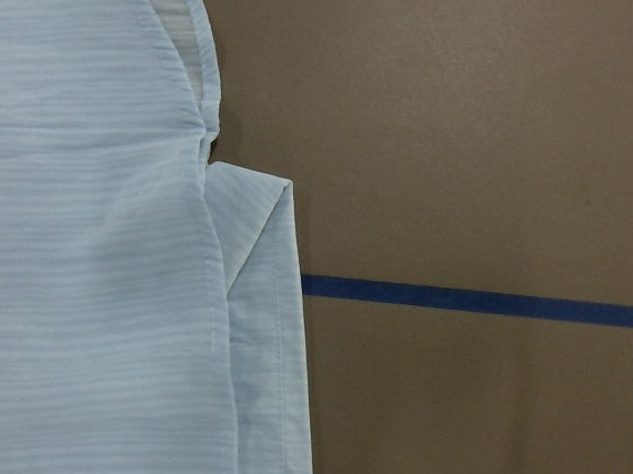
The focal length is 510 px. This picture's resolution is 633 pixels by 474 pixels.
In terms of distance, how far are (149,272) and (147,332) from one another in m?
0.03

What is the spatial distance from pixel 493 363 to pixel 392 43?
0.530 ft

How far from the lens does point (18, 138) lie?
24.9 centimetres

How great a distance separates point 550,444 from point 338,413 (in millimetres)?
97

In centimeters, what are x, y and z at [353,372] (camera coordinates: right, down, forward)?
(1.7, 6.2, 23.6)

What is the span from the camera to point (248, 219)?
0.792 ft

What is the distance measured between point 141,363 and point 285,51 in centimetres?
16.4

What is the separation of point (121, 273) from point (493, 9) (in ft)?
0.73

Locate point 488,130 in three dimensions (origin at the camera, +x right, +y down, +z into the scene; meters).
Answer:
(0.083, -0.052, 0.248)

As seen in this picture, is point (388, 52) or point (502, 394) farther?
point (388, 52)

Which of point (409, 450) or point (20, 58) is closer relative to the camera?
point (409, 450)

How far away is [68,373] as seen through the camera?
0.761 feet

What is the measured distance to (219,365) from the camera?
232 mm

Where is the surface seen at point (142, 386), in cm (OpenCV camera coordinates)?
(-7.8, 6.7, 23.1)

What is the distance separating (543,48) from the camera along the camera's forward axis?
0.826 feet

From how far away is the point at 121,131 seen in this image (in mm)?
249

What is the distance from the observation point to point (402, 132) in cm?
24.9

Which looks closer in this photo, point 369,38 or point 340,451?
point 340,451

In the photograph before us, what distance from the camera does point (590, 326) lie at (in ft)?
0.77

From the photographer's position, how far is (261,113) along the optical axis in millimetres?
253

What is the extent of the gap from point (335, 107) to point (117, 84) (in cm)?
10.7
